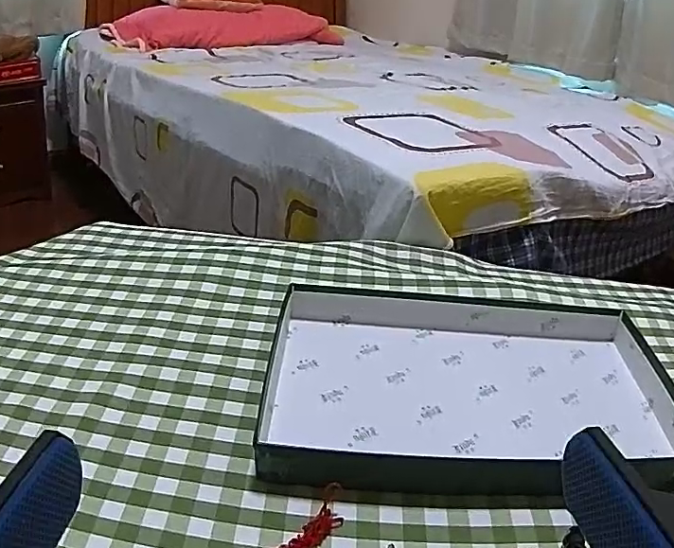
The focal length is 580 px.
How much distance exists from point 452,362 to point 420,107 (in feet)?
2.542

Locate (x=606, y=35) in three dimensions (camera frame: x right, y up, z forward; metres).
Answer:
(0.934, 0.821, 1.742)

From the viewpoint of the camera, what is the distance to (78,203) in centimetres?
202.2

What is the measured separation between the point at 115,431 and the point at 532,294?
0.424 m

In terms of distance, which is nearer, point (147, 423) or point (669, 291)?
point (147, 423)

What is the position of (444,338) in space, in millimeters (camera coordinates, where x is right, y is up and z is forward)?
(98, -59, 525)

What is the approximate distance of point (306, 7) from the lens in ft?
9.068

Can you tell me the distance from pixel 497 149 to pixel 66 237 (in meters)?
0.674

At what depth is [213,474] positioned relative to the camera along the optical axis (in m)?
0.360

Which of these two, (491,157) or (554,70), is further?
(554,70)

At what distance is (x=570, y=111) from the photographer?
141.6 cm

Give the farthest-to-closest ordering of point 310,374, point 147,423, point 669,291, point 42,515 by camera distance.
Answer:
point 669,291, point 310,374, point 147,423, point 42,515

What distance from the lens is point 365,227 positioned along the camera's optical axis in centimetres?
78.3

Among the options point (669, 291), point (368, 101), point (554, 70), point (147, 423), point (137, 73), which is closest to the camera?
point (147, 423)

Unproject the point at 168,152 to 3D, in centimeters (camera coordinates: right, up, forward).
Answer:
(-38.4, 27.8, 127.8)

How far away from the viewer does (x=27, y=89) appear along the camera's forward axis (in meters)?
1.843

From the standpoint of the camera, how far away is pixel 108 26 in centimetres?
203.3

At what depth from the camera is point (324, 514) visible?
1.076 ft

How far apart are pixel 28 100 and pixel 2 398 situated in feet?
6.120

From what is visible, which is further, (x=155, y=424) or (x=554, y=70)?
(x=554, y=70)

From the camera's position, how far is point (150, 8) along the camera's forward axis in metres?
2.139

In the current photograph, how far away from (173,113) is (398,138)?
1.969 ft

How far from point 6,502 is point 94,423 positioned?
0.335 metres
